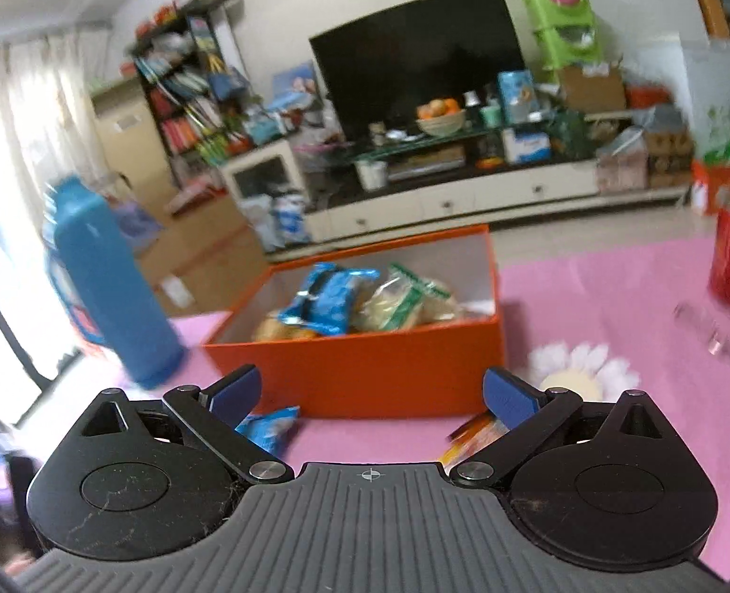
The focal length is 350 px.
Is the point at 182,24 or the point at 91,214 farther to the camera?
the point at 182,24

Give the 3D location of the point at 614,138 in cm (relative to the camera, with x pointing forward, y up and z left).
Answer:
(114.6, 68.8, -109.3)

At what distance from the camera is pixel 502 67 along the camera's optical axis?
50.52 inches

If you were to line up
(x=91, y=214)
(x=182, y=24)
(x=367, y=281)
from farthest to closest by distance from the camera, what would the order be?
1. (x=182, y=24)
2. (x=91, y=214)
3. (x=367, y=281)

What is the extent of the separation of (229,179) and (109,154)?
1.056m

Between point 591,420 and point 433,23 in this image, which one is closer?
point 591,420

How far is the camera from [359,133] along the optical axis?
170.0cm

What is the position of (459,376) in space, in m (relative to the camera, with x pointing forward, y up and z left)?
(0.257, -0.061, -0.072)

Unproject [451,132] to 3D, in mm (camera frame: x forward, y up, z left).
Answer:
(1398, 718, -379)

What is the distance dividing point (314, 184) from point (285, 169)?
179 mm

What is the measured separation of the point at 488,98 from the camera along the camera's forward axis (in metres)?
1.304

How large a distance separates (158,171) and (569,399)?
8.852ft

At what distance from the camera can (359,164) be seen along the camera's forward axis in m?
1.559

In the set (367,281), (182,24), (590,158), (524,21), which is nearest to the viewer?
(367,281)

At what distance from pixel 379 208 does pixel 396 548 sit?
5.219 feet

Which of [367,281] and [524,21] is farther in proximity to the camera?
[524,21]

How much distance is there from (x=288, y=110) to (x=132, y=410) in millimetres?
1933

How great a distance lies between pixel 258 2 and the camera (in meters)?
1.633

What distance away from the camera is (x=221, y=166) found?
1.809 m

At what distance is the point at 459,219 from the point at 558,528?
5.076ft

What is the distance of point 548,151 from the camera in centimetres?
124.3

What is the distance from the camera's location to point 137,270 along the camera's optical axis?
48.1cm

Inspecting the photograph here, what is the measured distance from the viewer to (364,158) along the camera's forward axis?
5.091ft
